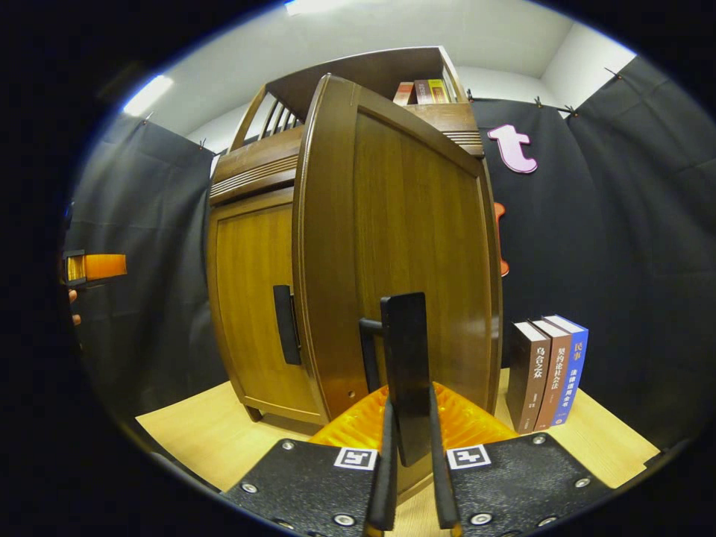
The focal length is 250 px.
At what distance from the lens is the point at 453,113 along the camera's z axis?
31.1cm

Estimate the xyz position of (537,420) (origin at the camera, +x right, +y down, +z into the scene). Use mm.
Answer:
(354, 371, 295)

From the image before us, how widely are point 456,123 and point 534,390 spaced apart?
1.875ft

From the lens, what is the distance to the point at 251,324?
1.414 ft

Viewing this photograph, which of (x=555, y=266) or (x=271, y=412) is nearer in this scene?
(x=271, y=412)

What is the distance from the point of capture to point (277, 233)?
1.341ft

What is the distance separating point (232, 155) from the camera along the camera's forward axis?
44.6 cm

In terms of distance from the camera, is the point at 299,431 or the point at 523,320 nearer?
the point at 299,431

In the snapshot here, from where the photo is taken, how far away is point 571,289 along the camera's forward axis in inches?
23.80

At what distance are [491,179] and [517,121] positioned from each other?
16.92 inches

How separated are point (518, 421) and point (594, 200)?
0.963m

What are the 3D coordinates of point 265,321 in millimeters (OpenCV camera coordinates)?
(-177, 109, 419)

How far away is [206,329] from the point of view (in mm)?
1021

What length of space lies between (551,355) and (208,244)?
73.3cm

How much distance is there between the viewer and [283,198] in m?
0.401

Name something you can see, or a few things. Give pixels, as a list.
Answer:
- wooden floor (209, 439)

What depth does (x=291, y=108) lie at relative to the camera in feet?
2.333

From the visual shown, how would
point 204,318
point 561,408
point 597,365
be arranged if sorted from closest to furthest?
point 561,408
point 597,365
point 204,318
